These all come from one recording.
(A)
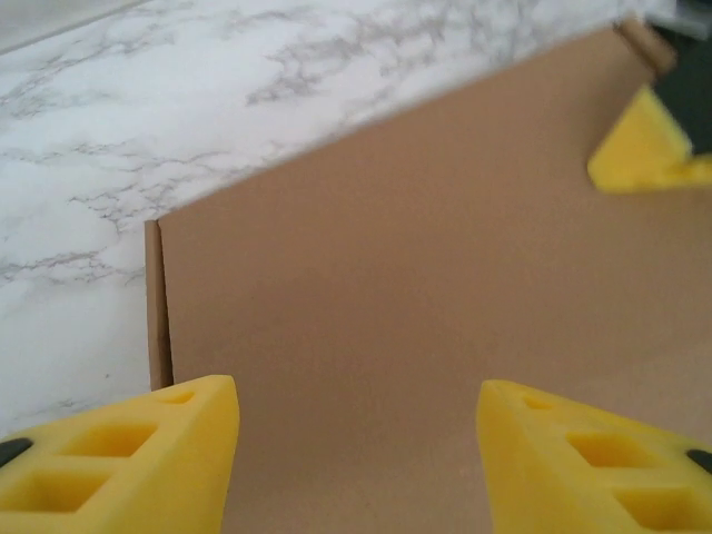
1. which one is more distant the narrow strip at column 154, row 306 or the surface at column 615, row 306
Looks like the narrow strip at column 154, row 306.
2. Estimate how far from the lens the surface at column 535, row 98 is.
Around 22.0 centimeters.
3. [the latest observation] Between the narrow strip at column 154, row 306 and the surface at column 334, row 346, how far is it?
Approximately 11.1 centimeters.
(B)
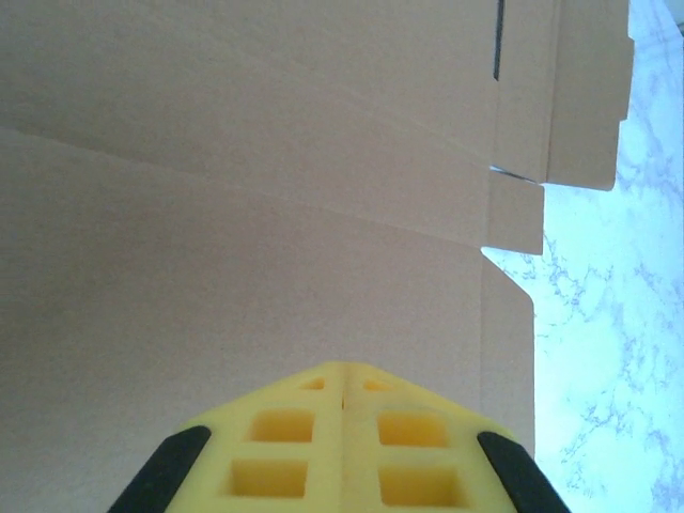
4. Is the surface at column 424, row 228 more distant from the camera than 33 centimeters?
No.
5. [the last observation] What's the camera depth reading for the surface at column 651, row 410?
I'd estimate 43.5 centimeters.
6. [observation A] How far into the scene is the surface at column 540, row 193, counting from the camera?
Looks like 20.1 centimeters.
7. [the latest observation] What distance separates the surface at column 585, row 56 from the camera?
Somewhere near 33.2 centimeters.
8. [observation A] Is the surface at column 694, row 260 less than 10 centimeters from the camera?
No.
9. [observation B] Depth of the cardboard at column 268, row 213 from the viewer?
About 14.9 centimeters from the camera.
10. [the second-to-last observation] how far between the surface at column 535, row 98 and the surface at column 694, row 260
~10.5 centimeters
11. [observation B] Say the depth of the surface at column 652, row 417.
It's roughly 43.7 centimeters from the lens.
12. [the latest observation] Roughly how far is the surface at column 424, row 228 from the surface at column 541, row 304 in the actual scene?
Roughly 13.0 centimeters in a straight line.
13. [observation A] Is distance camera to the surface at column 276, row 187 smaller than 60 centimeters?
Yes.
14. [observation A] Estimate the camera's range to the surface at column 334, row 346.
The surface at column 334, row 346 sits about 20.1 centimeters away.
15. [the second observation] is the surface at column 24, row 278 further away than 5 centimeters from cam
Yes.
